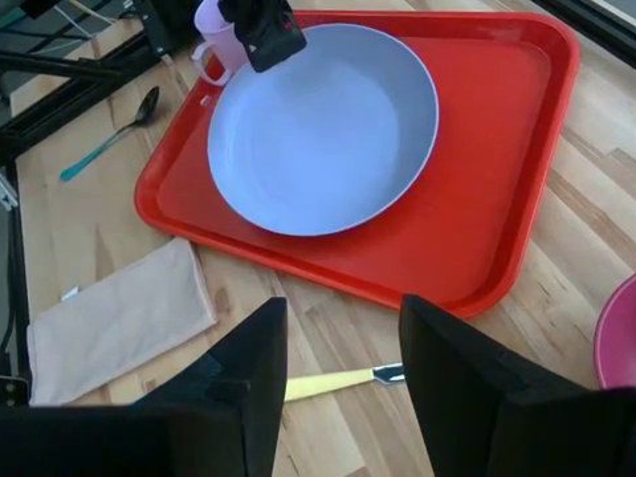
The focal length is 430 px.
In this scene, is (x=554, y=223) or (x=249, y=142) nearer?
(x=554, y=223)

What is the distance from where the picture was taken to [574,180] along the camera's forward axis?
1.303 ft

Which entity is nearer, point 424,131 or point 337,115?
point 424,131

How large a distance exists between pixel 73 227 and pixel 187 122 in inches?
8.45

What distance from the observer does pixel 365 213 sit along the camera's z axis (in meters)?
0.417

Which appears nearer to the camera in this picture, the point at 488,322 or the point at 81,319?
the point at 488,322

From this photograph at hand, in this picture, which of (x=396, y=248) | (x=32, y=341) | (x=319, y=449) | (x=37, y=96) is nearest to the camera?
(x=319, y=449)

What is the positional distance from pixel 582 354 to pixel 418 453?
149 mm

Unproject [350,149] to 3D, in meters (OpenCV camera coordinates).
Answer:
(0.036, -0.099, 0.478)

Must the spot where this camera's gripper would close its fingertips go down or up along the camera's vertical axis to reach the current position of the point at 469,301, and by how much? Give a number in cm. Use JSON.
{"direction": "down", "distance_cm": 3.4}

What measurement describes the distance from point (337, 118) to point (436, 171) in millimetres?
136

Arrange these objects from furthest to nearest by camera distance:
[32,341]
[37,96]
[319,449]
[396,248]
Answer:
1. [37,96]
2. [32,341]
3. [396,248]
4. [319,449]

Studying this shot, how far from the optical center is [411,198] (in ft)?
1.437

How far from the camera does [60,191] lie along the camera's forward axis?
2.026 ft

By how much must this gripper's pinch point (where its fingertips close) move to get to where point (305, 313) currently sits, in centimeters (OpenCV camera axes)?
(-1.9, 5.5, 31.1)

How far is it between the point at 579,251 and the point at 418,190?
0.151m

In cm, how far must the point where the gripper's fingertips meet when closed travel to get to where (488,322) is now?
29.8

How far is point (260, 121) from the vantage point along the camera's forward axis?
0.531 meters

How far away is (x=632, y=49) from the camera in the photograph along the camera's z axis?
416 mm

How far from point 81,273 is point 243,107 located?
295mm

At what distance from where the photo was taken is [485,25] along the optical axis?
1.598 ft

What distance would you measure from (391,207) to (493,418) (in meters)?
0.386

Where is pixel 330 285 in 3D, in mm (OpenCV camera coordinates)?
(12, 44, 404)

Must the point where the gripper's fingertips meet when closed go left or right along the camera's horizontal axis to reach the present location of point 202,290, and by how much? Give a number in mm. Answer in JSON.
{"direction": "left", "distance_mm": 131}

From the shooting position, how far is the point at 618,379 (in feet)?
0.979

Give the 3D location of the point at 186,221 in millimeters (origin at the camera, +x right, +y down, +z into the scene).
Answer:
(-160, -20, 515)

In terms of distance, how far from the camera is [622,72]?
16.80 inches
